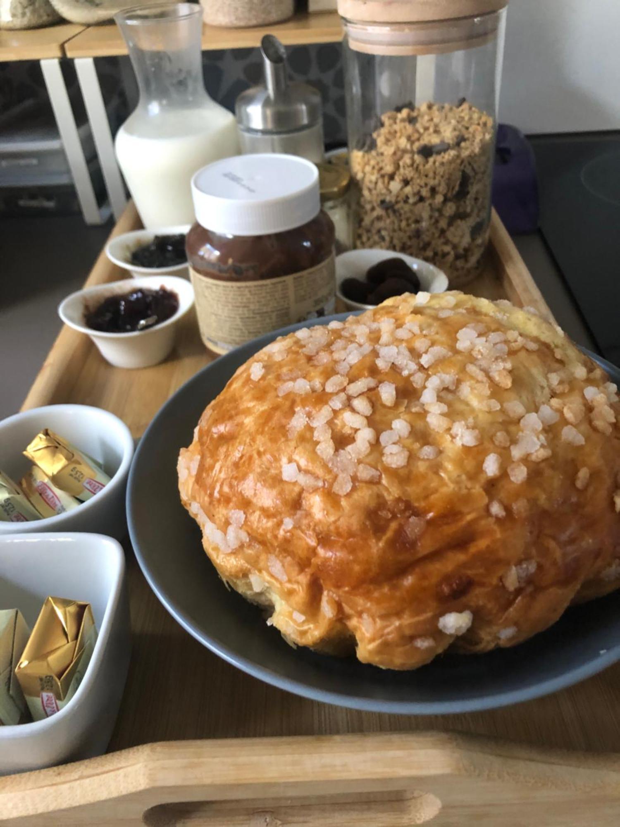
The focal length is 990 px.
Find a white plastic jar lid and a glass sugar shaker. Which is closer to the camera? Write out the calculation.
White plastic jar lid: pixel (256, 194), depth: about 64.2 cm
Glass sugar shaker: pixel (279, 111), depth: about 81.7 cm
Comparison: 64.2 < 81.7
Closer to the camera: white plastic jar lid
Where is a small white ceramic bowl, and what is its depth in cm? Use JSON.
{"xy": [137, 340], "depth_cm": 71.4}
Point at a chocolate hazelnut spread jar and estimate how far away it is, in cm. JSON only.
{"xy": [258, 248], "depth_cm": 65.1}
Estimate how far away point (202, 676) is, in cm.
53.6
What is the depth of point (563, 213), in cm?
100.2
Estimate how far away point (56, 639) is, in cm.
50.5
